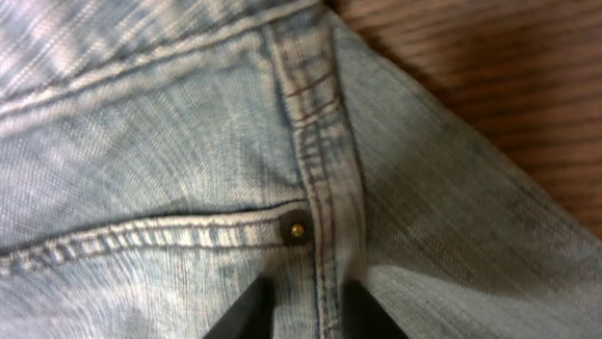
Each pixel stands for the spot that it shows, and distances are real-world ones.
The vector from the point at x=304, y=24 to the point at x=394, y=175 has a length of 0.043 m.
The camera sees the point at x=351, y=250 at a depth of 0.091 m.
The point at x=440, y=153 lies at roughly 0.082 m from the camera.
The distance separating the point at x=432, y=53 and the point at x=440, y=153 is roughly 0.026 m.
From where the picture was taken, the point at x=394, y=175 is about 0.085 m away.
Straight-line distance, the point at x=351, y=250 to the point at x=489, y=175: 0.039 m.
